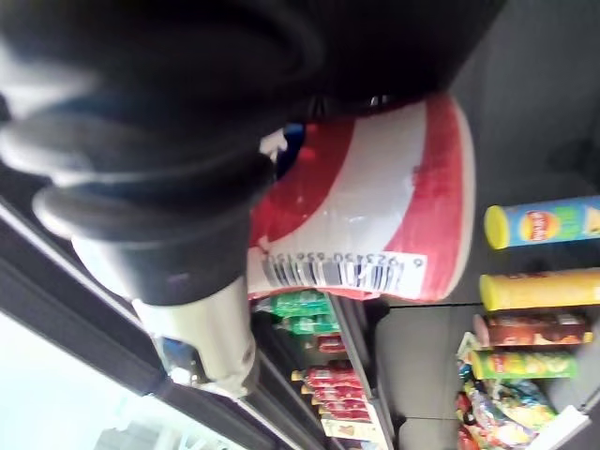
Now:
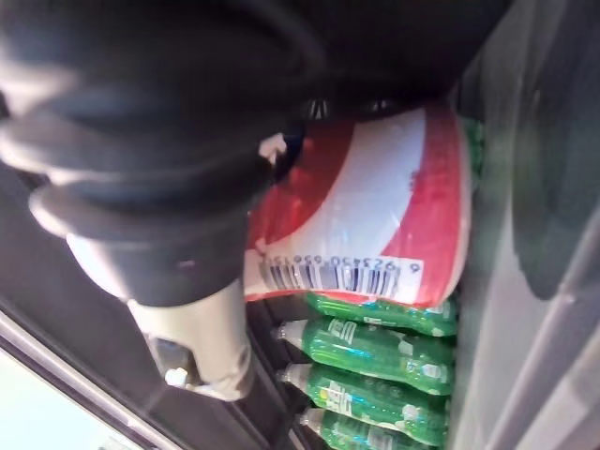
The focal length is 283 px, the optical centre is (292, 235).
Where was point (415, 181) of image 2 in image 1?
moved
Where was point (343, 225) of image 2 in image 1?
moved
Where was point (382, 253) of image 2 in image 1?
moved
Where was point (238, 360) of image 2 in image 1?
on the gripper
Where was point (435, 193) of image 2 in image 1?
moved
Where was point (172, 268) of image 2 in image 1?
on the gripper
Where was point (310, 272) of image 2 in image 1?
moved
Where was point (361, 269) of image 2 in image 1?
moved
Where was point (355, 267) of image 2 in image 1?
moved
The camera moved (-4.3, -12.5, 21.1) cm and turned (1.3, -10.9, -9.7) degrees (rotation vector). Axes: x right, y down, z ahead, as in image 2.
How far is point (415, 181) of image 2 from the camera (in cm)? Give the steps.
Same point in image 1: it moved, so can't triangulate
Depth ~ 8.7 cm
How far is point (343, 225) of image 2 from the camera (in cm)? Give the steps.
Same point in image 1: it moved, so can't triangulate
Depth ~ 9.2 cm
